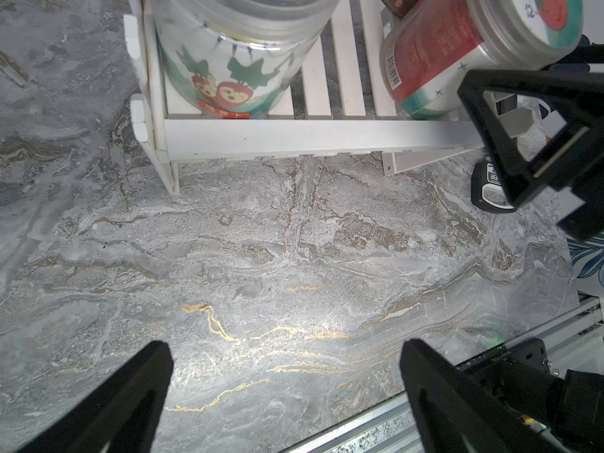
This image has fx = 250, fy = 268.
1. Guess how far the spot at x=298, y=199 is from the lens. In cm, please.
31.6 centimetres
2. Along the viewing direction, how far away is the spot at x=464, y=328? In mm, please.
410 millimetres
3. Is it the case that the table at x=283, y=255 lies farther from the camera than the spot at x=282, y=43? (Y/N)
Y
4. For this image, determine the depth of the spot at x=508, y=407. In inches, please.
16.6 inches
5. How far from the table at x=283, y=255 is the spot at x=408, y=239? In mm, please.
192 millimetres
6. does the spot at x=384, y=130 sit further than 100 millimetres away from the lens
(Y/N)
Y
